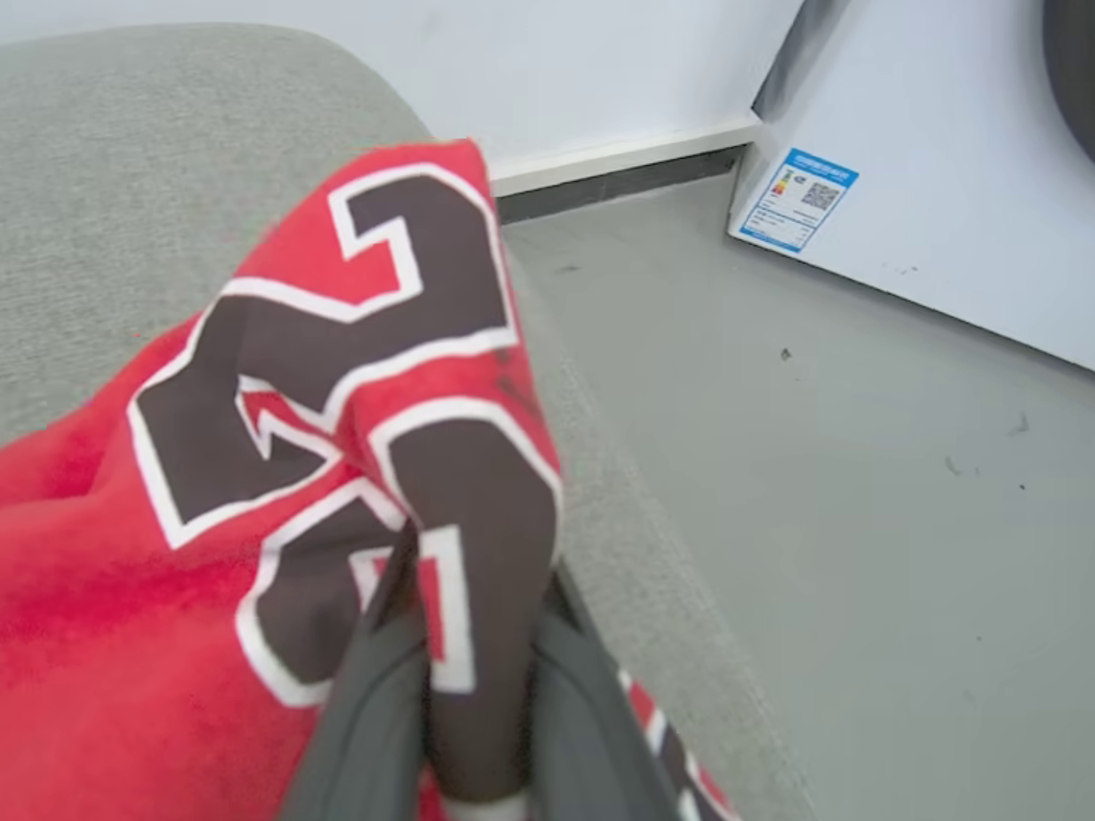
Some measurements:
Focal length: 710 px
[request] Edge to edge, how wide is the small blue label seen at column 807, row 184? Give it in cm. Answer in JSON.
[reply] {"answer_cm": 7.6}
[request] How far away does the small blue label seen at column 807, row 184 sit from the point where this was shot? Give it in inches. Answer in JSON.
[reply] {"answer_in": 28.0}
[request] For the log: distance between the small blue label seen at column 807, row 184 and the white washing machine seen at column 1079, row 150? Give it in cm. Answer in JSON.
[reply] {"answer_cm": 22.1}
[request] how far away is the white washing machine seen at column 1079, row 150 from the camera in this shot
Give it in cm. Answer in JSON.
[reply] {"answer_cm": 59.5}
